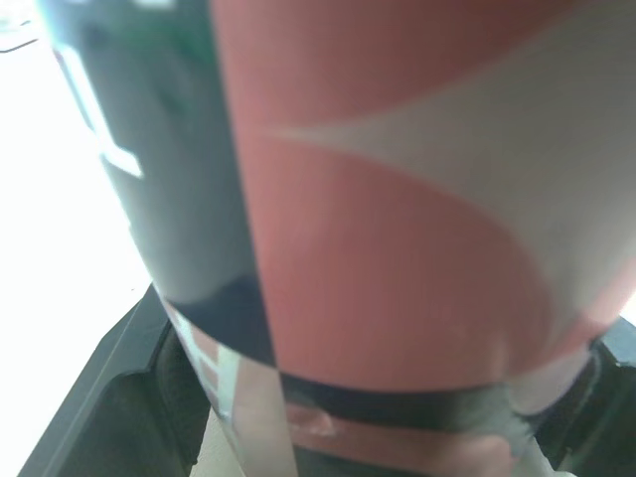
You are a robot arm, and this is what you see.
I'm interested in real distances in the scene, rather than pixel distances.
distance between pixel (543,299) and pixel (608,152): 1.9 centimeters
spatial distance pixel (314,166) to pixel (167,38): 1.8 centimeters
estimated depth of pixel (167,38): 3.6 centimeters
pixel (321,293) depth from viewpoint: 4.6 centimeters
